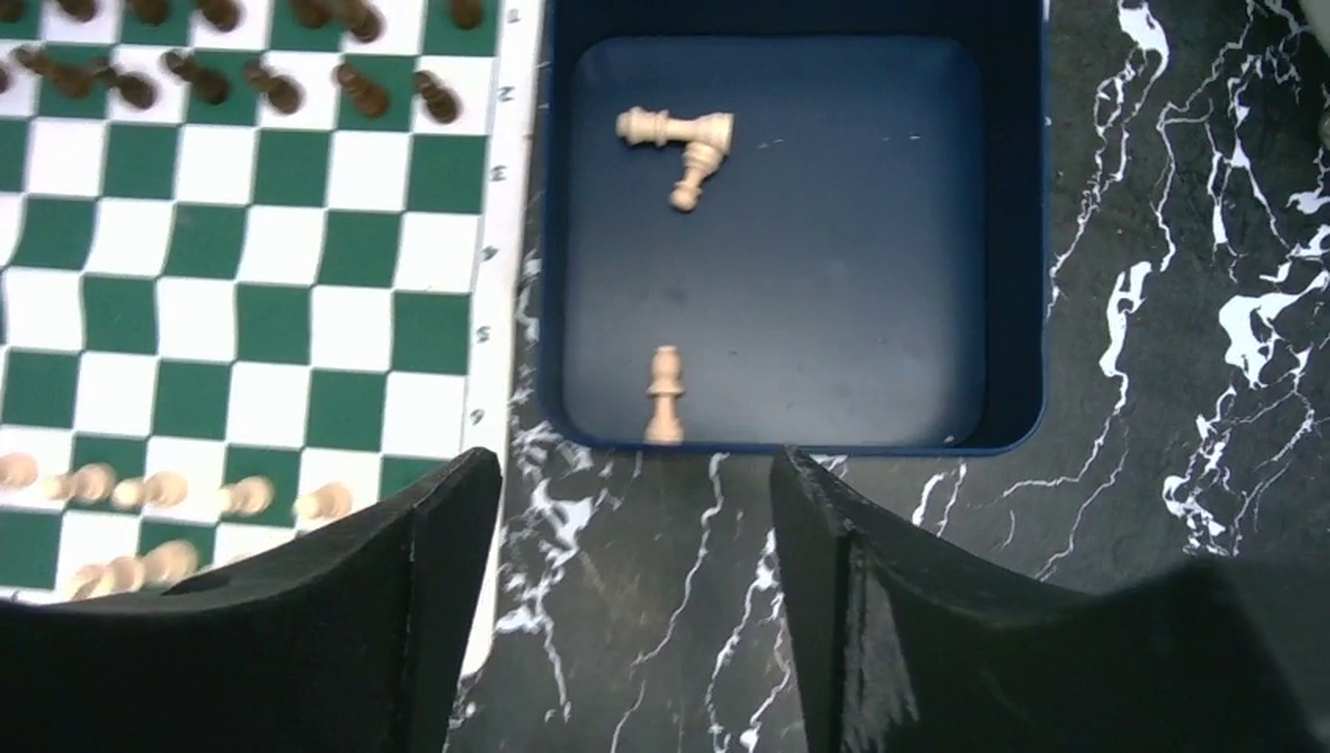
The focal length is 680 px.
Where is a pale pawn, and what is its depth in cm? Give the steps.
Location: (643, 126)
Opposite edges: (616, 126), (732, 134)
Apparent size = sqrt((732 - 616)^2 + (134 - 126)^2) = 116 px
Physical size: about 5.0 cm
Depth = focal length * physical size / apparent size = 680 * 5.0 / 116 = 29.3 cm
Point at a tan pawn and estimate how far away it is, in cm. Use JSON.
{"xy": [320, 498], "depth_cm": 29.4}
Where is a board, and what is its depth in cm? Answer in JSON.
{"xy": [261, 259], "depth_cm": 31.1}
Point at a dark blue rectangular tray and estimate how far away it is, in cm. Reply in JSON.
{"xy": [843, 291], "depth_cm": 29.7}
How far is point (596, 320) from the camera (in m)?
0.301
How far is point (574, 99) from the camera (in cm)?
30.6
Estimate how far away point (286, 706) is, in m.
0.066
